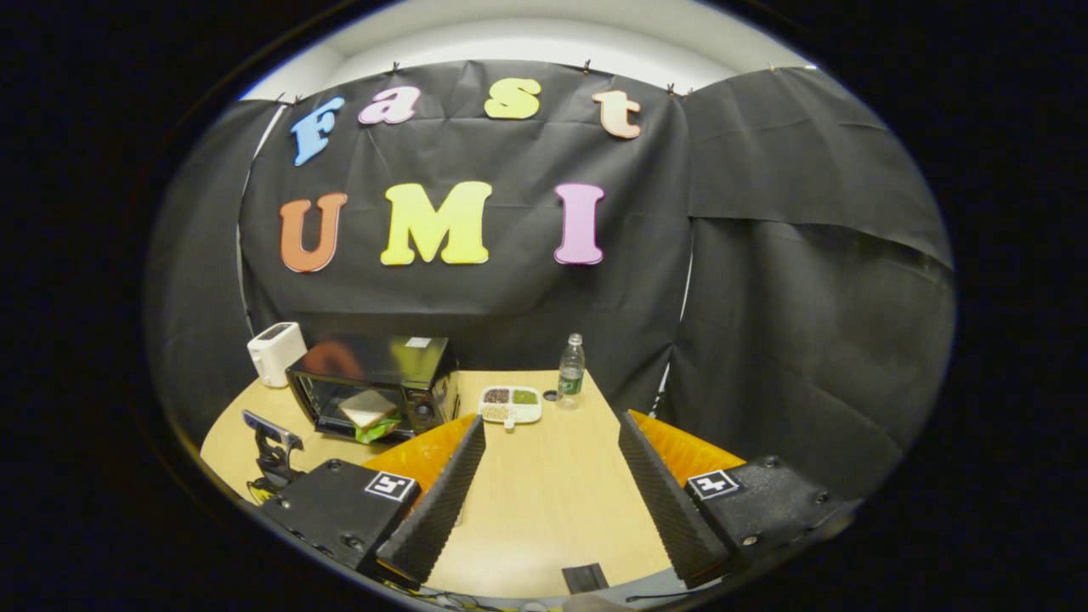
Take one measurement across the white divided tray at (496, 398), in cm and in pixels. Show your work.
True size ~ 15.1 cm
Opposite edges: (479, 404), (541, 404)
Size in pixels = 541 - 479 = 62 px
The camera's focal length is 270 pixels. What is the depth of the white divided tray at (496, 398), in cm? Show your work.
Distance from the camera = focal length * true size / size in pixels = 270 * 15.1 / 62 = 65.8 cm
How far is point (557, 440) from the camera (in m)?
0.529
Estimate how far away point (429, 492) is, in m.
0.069
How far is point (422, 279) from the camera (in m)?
0.800
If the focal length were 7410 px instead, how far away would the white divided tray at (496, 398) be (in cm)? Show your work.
Distance from the camera = focal length * true size / size in pixels = 7410 * 15.1 / 62 = 1804.7 cm
